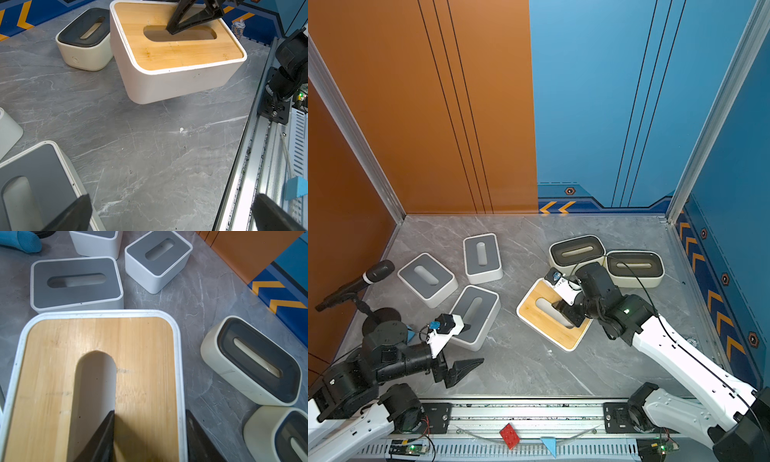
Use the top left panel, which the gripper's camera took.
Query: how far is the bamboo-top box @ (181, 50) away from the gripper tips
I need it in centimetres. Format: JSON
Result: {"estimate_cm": 16.1}
